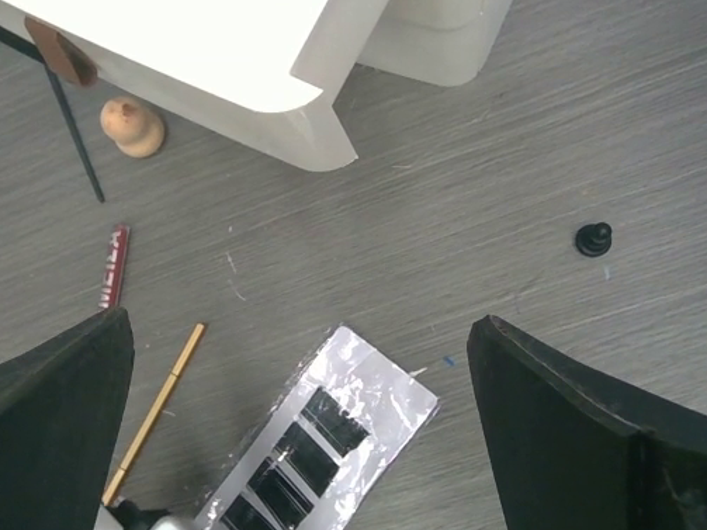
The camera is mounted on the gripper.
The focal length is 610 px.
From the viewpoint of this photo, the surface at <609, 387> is 0.10 meters away.
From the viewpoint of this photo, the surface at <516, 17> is 0.44 meters away.
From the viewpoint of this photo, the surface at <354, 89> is 0.45 meters away.
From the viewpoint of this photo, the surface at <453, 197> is 0.42 meters away.
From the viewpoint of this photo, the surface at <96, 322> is 0.13 meters away.
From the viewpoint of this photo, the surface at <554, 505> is 0.10 meters away.
